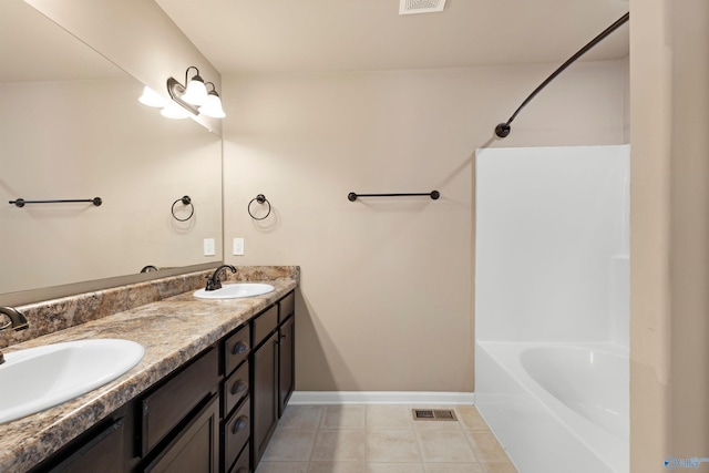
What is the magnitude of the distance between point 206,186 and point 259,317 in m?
1.07

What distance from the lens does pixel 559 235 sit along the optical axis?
199cm

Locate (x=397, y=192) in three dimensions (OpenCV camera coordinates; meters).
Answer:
(0.32, -0.33, 2.10)

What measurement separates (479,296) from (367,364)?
3.15ft

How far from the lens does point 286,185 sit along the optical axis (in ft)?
6.97

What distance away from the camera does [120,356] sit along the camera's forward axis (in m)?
0.81

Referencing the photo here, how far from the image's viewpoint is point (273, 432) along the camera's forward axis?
170 centimetres

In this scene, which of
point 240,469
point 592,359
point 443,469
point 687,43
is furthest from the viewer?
point 592,359

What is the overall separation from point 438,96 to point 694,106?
1.88 metres

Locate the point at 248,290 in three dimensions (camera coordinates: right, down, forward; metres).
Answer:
(-0.70, 0.36, 1.89)

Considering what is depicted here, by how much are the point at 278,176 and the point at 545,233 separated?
6.45ft

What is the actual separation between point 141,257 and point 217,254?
2.07ft

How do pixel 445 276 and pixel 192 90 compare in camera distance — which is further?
pixel 445 276

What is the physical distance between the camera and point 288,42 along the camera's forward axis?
71.3 inches

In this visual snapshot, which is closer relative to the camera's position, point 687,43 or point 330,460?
point 687,43

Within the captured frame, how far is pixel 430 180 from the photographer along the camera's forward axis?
82.1 inches

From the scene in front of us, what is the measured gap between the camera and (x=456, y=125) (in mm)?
2074

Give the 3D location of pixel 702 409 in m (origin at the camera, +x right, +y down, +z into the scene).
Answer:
(0.49, 0.24, 0.40)

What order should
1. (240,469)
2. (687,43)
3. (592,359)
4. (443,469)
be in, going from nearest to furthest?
(687,43) < (240,469) < (443,469) < (592,359)

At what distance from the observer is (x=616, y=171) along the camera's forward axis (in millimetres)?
1947

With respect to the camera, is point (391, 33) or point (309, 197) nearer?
point (391, 33)

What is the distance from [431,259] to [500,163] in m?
0.83

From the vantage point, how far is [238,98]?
7.01 ft
